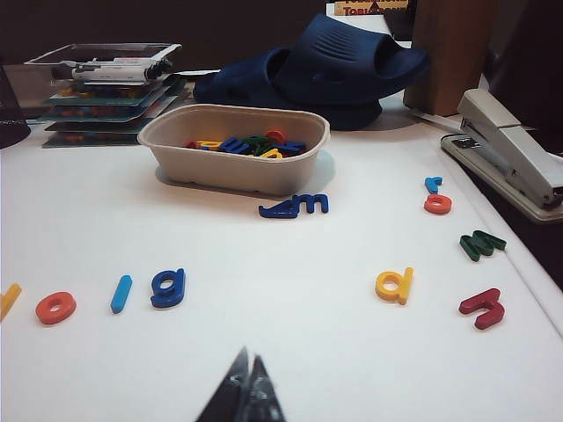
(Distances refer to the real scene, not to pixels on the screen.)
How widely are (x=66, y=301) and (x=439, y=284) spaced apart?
0.861 ft

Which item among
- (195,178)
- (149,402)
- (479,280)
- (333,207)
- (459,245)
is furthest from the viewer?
(195,178)

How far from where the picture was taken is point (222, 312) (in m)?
0.273

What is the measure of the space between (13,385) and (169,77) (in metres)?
0.454

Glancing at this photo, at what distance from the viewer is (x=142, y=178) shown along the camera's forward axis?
42.8 cm

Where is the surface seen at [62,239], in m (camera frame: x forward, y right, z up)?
(0.347, -0.193, -0.026)

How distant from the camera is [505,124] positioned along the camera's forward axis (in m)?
0.370

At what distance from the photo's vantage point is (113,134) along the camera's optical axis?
19.76 inches

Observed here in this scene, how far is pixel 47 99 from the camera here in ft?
1.682

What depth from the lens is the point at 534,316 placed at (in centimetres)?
26.0

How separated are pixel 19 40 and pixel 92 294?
1.826 ft

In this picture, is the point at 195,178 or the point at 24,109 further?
the point at 24,109

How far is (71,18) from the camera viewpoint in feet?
2.031

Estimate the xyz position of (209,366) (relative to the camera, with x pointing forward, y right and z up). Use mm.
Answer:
(239, -46, -93)

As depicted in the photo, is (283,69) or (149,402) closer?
(149,402)

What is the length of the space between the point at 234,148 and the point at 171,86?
20.8 cm

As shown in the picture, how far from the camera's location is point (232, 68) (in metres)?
0.553

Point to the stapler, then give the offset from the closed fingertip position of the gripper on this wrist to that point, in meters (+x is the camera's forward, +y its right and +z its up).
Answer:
[510,149], offset (0.261, 0.208, 0.091)
